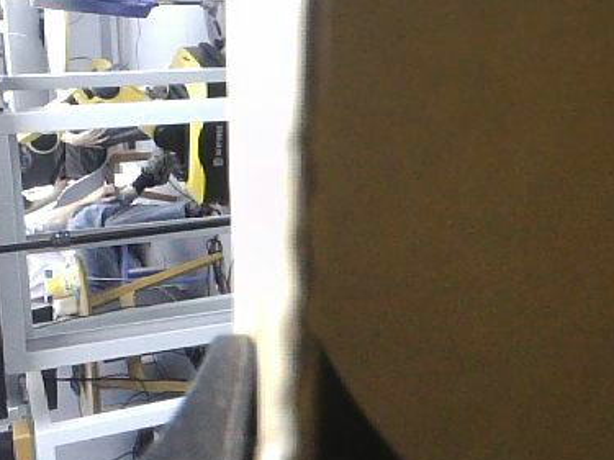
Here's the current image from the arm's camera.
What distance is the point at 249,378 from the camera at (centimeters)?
10.2 centimeters
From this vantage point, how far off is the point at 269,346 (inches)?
4.3 inches
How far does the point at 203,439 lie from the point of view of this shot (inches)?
3.4 inches
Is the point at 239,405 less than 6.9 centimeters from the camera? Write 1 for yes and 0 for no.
0
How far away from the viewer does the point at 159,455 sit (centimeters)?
8.4 centimeters
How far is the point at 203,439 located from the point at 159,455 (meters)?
0.005 meters
